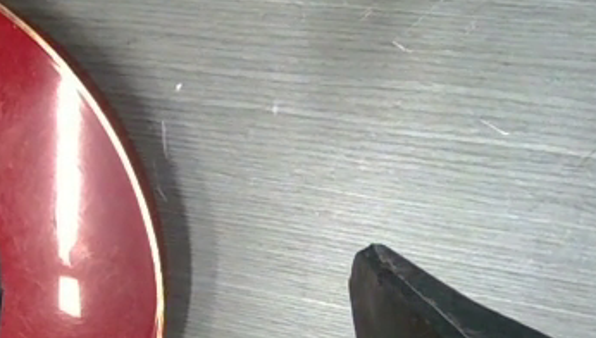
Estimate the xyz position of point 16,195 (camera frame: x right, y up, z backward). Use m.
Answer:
(-0.140, -0.013, -0.354)

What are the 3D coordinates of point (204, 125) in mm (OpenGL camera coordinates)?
(-42, 19, -328)

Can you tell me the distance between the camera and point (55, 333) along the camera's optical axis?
0.372 meters

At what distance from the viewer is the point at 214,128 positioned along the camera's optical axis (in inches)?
12.87

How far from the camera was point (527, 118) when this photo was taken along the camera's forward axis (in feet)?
0.981

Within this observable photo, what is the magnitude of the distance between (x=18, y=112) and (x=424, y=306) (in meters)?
0.282

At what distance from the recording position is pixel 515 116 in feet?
0.983

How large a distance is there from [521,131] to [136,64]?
162mm

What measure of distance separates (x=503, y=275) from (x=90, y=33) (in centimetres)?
20.4

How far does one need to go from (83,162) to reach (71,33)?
60 millimetres

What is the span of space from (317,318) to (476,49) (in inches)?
5.32

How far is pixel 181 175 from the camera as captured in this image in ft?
1.103

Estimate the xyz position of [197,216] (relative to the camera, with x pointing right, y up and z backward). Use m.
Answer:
(-0.047, -0.022, -0.340)

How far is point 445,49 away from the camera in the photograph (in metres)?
0.298

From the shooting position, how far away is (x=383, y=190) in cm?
31.9

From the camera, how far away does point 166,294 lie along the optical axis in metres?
0.327

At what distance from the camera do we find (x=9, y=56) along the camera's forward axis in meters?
0.334

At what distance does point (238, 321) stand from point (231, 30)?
135 mm
